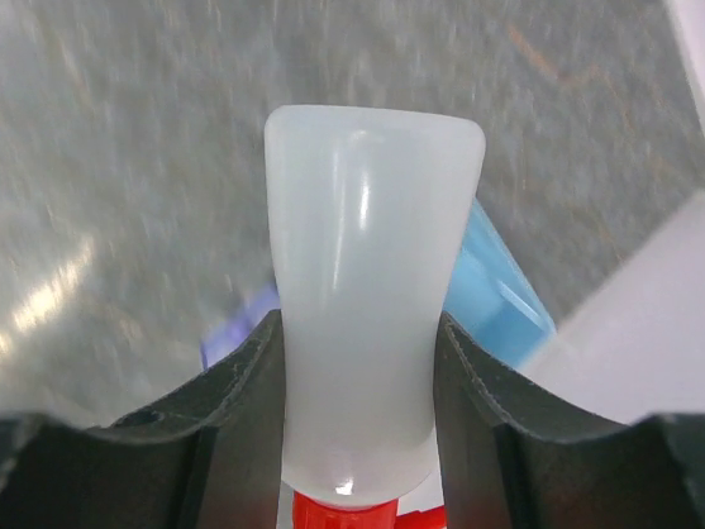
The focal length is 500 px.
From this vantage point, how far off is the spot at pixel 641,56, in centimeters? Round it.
Close to 46 centimeters.

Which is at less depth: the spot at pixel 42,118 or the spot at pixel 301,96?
The spot at pixel 42,118 is closer to the camera.

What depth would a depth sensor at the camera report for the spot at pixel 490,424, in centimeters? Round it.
Approximately 7 centimeters.

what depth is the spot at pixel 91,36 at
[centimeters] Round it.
About 30 centimeters.

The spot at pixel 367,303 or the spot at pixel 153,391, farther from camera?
The spot at pixel 153,391 is further away.

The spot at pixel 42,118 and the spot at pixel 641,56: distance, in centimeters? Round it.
Just about 51 centimeters.

